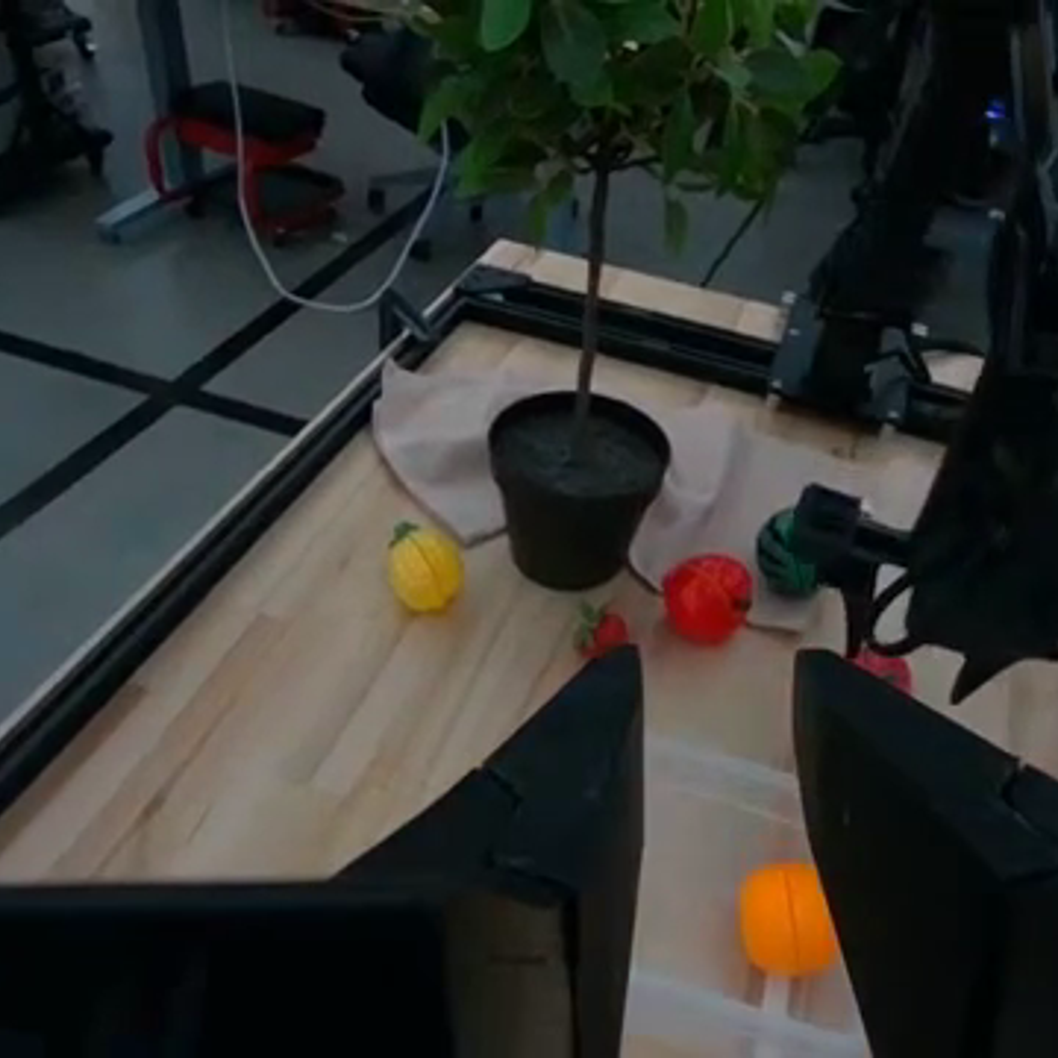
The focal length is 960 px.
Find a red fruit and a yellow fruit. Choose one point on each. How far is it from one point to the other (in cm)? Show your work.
Red fruit: pixel (709, 583), depth ≈ 61.6 cm
Yellow fruit: pixel (424, 556), depth ≈ 61.3 cm
Gap in the image plane ≈ 18.4 cm
Depth gap = 61.6 − 61.3 = 0.3 cm
Straight-line distance = √(gap in the image plane² + depth gap²) = √(18.4² + 0.3²) = 18.4 cm
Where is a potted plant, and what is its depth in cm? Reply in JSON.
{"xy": [592, 89], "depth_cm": 39.2}
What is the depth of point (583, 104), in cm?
39.9
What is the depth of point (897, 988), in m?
0.08
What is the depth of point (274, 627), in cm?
60.0
